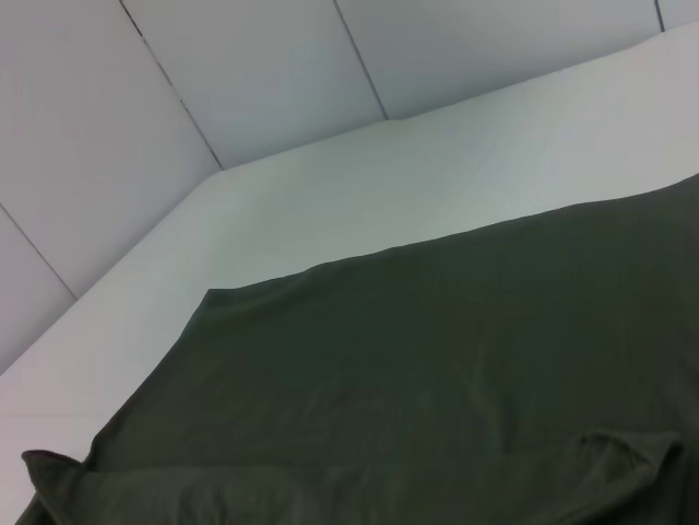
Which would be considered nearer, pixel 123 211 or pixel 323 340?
pixel 323 340

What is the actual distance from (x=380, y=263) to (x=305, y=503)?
0.279 m

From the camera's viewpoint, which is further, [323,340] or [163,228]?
[163,228]

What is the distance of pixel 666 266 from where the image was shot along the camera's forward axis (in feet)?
1.495

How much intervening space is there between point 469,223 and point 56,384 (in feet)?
1.665

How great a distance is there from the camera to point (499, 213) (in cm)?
62.5

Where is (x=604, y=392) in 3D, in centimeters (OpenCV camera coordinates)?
(14.4, 7.4, 38.7)

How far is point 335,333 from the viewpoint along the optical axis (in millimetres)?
579

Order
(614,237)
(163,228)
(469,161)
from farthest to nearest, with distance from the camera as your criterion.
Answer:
(163,228) → (469,161) → (614,237)

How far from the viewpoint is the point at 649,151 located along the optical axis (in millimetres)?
597

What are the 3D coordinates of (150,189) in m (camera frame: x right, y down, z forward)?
(-0.345, -0.126, 1.118)

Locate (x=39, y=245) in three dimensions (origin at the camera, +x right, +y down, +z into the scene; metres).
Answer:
(-0.453, -0.028, 0.960)

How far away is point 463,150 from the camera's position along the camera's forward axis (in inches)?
31.25

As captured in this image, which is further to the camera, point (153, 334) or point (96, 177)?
point (96, 177)

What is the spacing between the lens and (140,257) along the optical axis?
1021 mm

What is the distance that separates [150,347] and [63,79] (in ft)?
1.650

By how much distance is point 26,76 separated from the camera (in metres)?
0.961

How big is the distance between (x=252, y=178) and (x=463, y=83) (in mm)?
380

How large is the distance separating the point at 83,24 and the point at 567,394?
37.57 inches

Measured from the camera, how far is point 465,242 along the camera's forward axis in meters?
0.607

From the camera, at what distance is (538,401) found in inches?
15.89

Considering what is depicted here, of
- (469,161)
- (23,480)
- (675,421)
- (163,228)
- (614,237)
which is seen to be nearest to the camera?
(675,421)

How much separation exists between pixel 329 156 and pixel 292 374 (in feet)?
1.710
